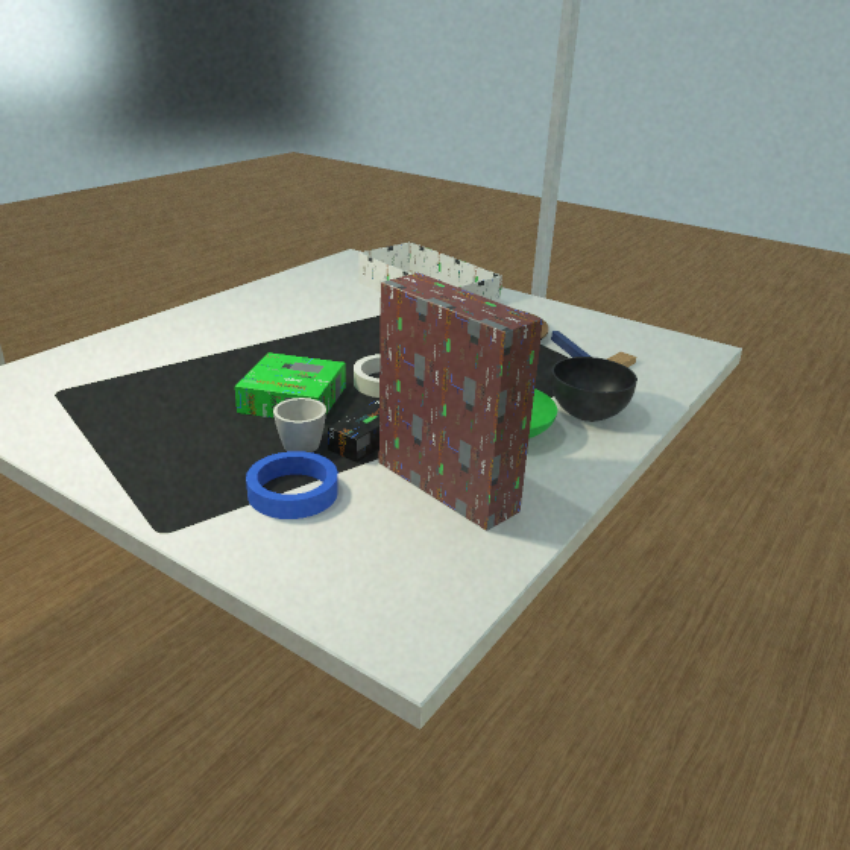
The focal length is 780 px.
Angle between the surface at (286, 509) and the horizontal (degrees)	90
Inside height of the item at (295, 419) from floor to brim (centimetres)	4.3
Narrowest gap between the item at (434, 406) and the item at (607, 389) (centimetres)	19.1
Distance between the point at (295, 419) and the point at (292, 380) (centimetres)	8.0
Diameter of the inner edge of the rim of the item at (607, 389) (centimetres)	10.6
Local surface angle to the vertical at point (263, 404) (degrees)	0
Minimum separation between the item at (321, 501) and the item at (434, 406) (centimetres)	6.5
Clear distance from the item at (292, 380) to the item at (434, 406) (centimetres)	12.0
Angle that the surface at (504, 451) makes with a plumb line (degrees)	0
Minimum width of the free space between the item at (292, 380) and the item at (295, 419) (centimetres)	2.4
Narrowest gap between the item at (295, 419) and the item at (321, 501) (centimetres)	2.6
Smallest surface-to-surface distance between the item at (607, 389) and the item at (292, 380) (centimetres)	28.4
